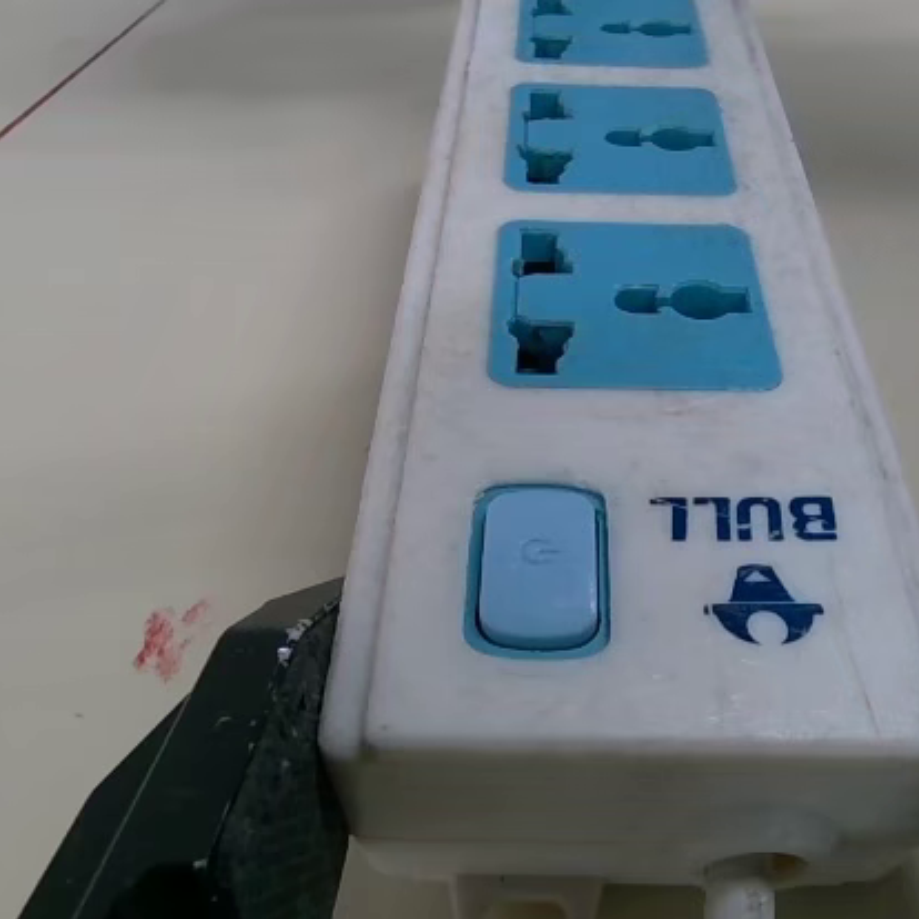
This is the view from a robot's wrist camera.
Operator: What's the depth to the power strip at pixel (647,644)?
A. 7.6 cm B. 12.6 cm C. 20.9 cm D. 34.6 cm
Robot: A
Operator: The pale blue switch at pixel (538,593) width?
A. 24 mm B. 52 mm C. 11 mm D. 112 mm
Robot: C
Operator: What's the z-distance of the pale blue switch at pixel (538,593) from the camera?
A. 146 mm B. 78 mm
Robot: B
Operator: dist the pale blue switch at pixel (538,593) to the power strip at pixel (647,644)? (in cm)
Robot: 1.1 cm
